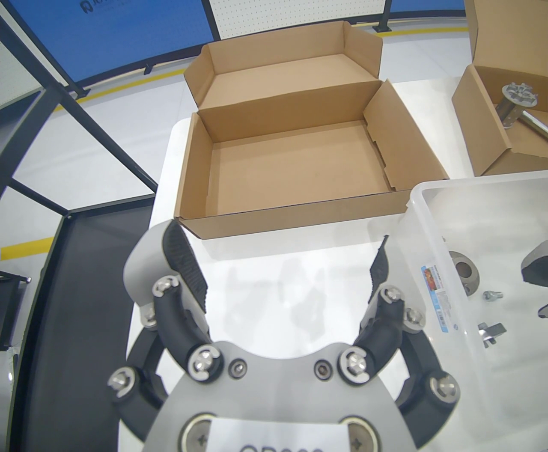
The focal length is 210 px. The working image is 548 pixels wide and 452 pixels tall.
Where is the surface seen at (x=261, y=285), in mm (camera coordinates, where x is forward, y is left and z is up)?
(264, 8, -74)

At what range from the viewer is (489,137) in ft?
0.86

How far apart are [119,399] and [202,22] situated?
2113 millimetres

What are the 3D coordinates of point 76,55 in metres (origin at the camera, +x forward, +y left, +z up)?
(1.376, 1.452, 1.298)

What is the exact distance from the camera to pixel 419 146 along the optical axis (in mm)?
255

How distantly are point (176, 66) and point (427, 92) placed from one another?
192.3 cm

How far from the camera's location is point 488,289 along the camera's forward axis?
0.739 feet

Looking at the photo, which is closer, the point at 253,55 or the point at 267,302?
the point at 267,302

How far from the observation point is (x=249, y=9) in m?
1.37

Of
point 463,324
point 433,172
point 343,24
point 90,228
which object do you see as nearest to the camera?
point 463,324

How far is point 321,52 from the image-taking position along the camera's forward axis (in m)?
0.43

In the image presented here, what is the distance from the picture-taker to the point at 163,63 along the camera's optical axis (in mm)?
1627

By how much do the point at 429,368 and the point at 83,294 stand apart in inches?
24.86

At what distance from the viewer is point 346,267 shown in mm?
260

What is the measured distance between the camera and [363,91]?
32.9cm

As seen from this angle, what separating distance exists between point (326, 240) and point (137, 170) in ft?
1.51

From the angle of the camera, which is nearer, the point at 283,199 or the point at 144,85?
the point at 283,199

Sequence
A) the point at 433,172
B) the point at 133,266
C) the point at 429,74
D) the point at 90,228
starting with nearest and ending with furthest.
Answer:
the point at 133,266
the point at 433,172
the point at 90,228
the point at 429,74

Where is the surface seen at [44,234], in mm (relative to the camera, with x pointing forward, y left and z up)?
(1001, 1177, -35)

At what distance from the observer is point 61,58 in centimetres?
135.9

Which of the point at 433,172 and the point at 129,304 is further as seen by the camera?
the point at 129,304

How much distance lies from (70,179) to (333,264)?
1556 mm

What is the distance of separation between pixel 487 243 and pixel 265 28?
1.99m
